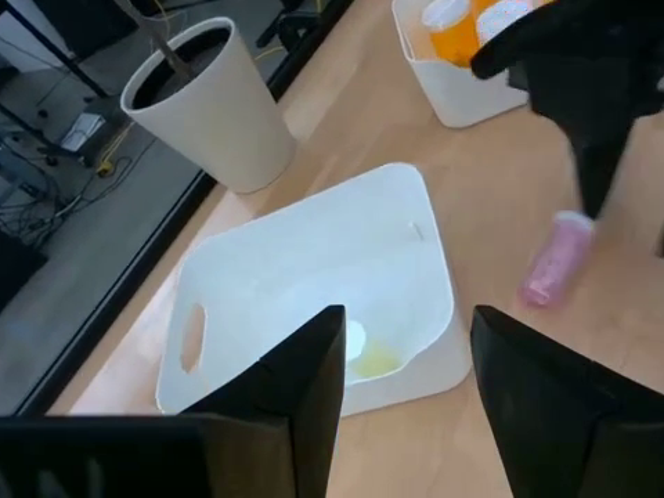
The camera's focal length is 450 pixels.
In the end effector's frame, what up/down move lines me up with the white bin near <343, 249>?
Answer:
Down: 62 mm
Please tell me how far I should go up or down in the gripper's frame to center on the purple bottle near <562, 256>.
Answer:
Down: 48 mm
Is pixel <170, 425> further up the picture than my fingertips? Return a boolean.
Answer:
False
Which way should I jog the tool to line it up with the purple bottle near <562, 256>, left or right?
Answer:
Right
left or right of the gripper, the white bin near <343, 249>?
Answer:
Left
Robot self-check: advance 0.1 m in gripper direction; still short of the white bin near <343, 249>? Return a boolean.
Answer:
True
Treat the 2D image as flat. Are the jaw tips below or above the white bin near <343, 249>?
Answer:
Below
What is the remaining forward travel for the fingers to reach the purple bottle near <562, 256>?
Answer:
183 mm
